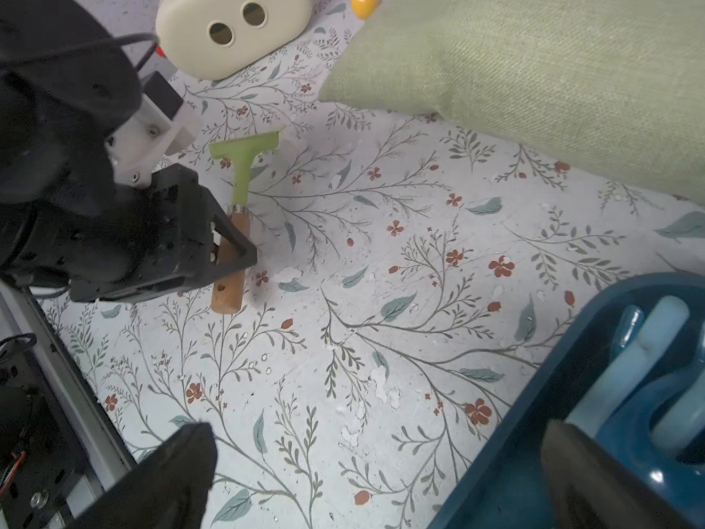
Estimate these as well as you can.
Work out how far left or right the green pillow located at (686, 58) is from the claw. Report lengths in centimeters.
right: 14.5 centimeters
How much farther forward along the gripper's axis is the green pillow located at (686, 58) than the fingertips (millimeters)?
127 millimeters
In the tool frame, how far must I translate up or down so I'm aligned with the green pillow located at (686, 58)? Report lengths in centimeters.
up: 8.5 centimeters
